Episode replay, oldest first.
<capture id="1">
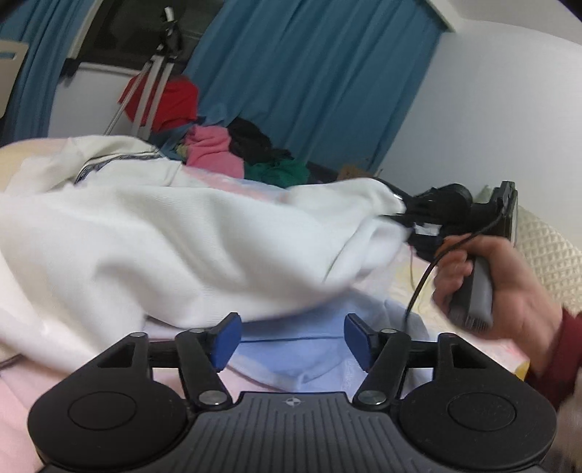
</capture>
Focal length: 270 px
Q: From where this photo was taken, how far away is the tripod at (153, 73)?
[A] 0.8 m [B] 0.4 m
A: A
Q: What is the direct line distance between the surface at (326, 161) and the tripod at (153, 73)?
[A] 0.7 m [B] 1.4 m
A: B
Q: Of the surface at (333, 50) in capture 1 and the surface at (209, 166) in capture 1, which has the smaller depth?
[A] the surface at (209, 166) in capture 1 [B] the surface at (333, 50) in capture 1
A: A
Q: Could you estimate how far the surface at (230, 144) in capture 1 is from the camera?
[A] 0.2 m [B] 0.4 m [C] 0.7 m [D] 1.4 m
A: D
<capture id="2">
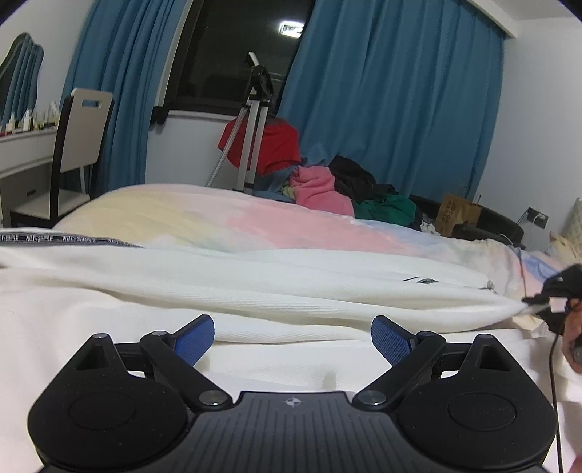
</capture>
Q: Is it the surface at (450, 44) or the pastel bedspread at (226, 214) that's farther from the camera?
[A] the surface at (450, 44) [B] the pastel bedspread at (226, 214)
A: A
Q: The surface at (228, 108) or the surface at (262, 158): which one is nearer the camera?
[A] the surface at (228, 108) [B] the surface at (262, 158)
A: B
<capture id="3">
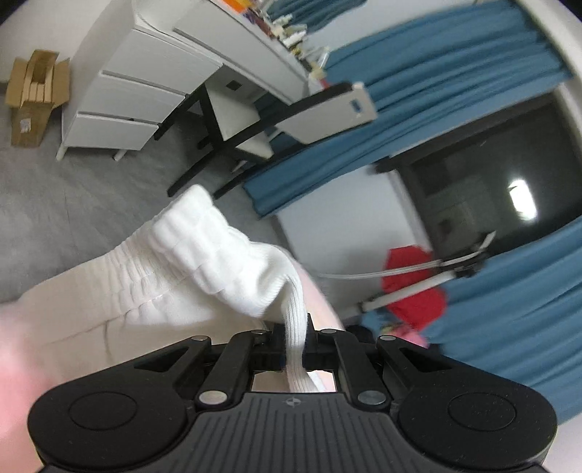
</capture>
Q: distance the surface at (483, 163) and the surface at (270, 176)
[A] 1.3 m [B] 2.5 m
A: A
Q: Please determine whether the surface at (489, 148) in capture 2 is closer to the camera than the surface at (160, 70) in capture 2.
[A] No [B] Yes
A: A
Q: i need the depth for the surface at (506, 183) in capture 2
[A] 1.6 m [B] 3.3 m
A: A
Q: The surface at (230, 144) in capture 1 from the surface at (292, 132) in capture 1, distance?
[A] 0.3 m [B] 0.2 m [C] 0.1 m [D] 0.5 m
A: D
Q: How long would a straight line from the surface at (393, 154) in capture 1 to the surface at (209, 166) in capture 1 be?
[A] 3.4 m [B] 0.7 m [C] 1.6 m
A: C
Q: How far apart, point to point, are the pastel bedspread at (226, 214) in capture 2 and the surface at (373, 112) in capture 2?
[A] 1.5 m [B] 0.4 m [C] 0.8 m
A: A
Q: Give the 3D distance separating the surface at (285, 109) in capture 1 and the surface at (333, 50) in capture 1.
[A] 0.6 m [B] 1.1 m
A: A
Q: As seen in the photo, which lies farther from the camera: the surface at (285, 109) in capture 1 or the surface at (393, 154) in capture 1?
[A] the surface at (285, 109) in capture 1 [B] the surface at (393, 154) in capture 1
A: B
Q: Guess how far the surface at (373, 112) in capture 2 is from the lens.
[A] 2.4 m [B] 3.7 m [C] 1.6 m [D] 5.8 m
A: C
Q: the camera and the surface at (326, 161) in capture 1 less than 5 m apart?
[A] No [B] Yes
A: B
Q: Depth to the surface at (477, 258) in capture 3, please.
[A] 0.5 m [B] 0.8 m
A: B
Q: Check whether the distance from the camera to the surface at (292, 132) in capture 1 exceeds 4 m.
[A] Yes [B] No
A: B
